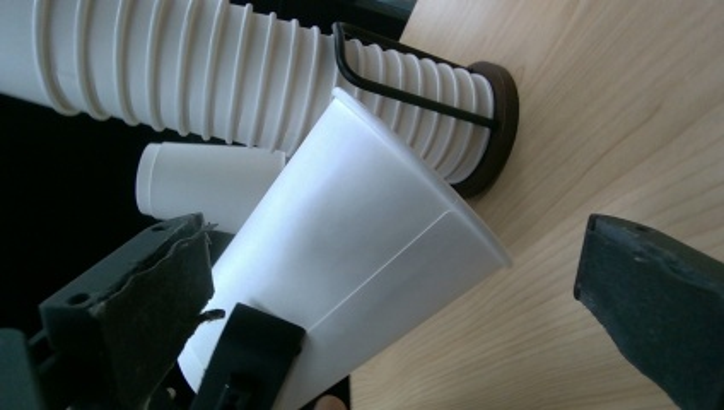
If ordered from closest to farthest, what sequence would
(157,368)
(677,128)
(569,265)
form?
(157,368) < (677,128) < (569,265)

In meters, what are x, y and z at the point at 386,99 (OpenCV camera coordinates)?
(0.016, -0.065, 0.231)

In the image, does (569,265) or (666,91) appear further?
(569,265)

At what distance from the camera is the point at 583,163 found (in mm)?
195

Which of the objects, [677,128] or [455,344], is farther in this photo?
[455,344]

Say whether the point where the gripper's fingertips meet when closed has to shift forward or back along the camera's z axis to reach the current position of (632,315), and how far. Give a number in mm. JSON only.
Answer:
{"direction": "back", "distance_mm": 43}

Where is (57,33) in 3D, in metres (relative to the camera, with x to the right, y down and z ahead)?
(-0.149, -0.084, 0.181)

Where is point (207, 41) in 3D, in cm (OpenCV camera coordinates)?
(-8.3, -8.8, 20.0)

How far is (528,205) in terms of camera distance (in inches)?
9.05

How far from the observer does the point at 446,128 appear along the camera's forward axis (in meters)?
0.247

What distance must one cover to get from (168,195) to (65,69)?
0.382ft

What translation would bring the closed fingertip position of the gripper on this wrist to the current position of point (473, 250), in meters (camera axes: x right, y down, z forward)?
(0.024, 0.007, -0.004)

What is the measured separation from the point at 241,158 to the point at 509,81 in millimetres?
210

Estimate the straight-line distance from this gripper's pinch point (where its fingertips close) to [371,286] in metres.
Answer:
0.019

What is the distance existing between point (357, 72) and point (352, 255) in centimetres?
15.0

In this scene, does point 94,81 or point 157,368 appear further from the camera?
point 94,81

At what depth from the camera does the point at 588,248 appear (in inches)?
3.11

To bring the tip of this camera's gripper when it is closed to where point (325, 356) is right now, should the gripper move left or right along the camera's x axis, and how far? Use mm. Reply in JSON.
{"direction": "left", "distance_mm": 21}

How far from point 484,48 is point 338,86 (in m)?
0.151

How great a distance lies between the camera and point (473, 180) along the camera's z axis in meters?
0.271

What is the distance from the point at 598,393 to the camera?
16.9 cm

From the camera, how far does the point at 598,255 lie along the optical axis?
0.076 m

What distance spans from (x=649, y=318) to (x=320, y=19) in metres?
1.533

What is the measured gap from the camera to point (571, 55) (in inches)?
8.37

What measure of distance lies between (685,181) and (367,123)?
13.6 centimetres

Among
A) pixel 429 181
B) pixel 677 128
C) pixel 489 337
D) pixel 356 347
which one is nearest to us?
pixel 429 181

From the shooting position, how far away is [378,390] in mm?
413
